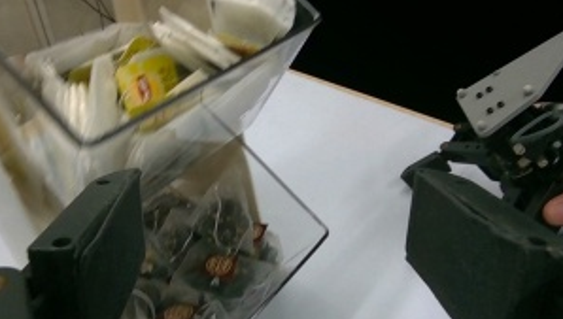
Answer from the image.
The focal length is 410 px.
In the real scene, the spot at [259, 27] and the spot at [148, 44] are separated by 5.8cm, point to point.
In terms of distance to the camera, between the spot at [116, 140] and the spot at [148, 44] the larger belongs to the spot at [148, 44].
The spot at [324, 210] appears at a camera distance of 38.4cm.
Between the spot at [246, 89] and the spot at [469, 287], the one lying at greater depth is the spot at [246, 89].
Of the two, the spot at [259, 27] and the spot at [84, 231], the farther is the spot at [259, 27].
